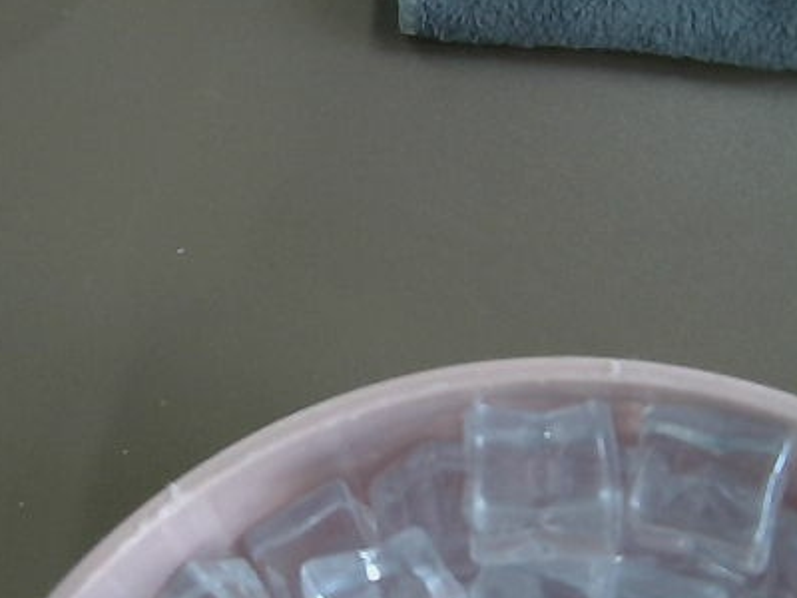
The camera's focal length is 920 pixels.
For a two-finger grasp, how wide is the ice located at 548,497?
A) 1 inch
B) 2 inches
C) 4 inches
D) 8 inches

A)

